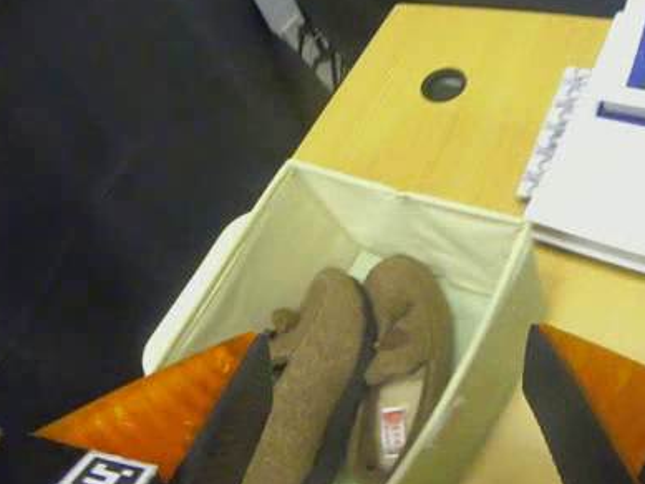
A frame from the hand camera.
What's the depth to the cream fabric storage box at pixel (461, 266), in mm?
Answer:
412 mm
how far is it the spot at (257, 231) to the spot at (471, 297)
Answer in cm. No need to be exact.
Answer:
20 cm
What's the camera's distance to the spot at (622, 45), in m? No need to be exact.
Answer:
0.40 m
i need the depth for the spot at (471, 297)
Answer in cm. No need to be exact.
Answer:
46 cm
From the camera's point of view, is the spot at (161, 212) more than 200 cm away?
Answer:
No
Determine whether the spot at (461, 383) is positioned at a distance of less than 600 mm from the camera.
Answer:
Yes
